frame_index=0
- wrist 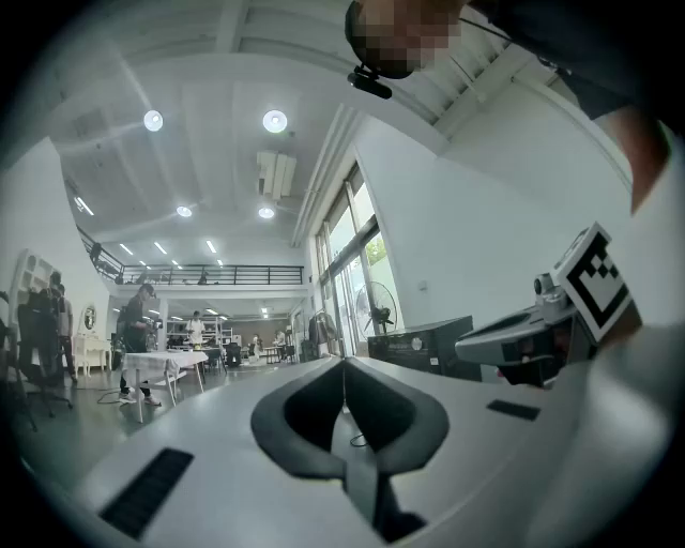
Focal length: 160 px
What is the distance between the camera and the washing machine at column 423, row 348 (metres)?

0.73 m

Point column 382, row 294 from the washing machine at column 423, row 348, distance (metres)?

1.39 m

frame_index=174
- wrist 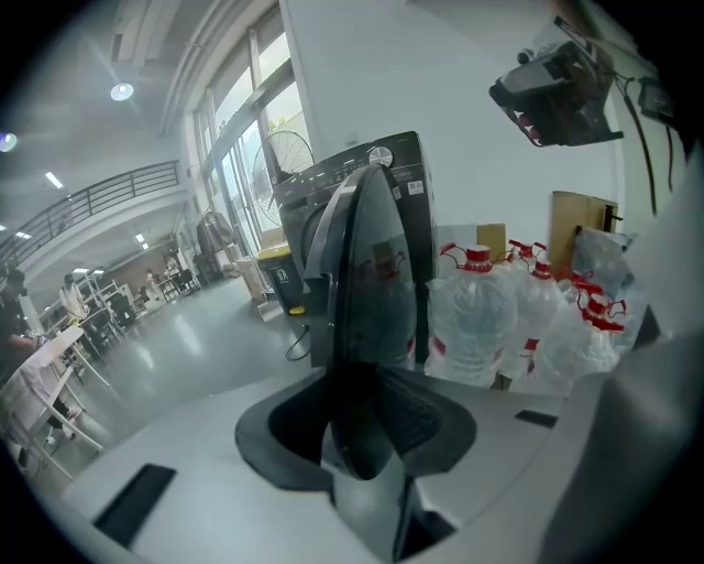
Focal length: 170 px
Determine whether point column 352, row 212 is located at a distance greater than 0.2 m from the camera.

no

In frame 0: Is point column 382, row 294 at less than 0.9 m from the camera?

no

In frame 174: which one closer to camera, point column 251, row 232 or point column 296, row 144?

point column 296, row 144

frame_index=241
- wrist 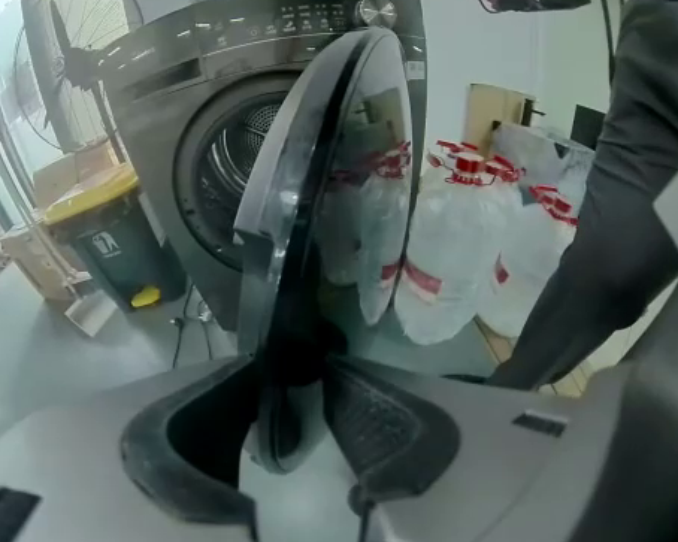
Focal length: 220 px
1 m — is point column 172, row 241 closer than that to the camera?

yes

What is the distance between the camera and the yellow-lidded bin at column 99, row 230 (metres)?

0.44 m

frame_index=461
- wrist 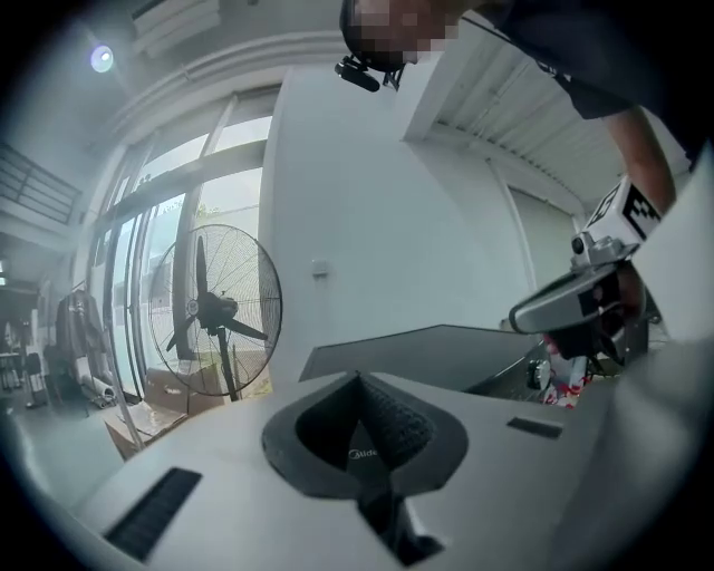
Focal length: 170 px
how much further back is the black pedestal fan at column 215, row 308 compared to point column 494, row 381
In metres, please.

0.43 m

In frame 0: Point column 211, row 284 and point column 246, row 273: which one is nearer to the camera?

point column 211, row 284

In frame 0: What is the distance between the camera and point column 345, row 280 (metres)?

3.88 m

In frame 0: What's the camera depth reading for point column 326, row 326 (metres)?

4.10 m

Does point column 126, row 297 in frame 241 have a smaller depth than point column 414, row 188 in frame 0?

yes

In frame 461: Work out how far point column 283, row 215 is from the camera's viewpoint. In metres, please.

1.01 m

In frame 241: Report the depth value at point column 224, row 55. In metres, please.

0.23 m

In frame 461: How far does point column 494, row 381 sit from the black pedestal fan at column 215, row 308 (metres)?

0.97 m

